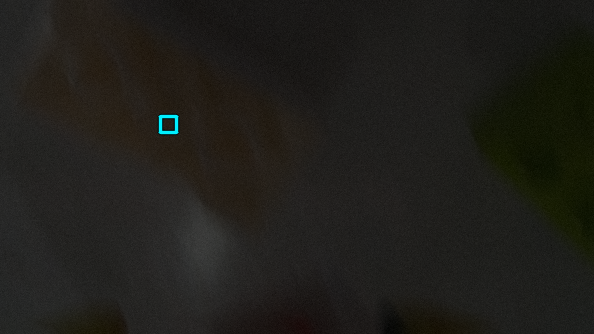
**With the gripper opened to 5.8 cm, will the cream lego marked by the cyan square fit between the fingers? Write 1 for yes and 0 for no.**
1

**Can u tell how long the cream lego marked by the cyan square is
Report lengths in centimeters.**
Somewhere around 6.3 cm.

